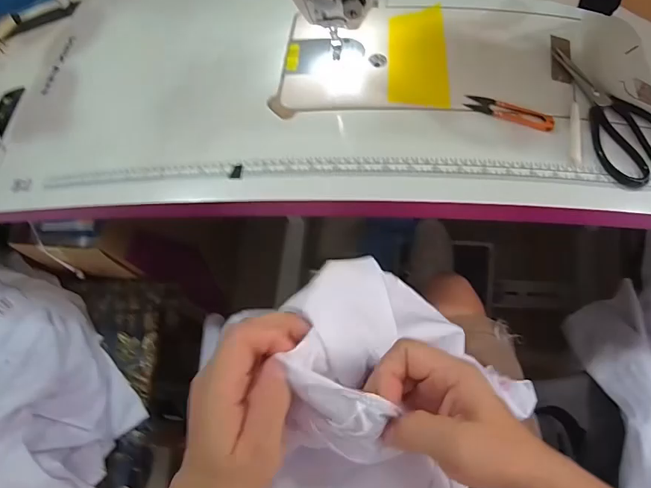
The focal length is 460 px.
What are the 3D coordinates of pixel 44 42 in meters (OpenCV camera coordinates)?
(-0.536, -0.392, 0.694)

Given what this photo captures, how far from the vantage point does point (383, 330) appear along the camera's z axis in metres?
0.327

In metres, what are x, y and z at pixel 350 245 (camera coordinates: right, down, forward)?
(0.065, 0.003, 1.198)

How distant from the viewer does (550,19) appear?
19.68 inches

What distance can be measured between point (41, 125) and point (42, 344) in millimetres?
376

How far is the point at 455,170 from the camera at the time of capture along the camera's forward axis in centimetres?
44.9

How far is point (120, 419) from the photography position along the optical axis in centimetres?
69.5

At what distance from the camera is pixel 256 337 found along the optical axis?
0.279 m

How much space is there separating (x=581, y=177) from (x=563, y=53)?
17.7cm

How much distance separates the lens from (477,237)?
3.470 feet

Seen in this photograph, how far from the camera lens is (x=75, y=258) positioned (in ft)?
2.457

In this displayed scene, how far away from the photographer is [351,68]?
0.521 metres

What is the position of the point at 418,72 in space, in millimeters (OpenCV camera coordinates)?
(108, -201, 502)

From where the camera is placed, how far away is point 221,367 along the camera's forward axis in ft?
0.877
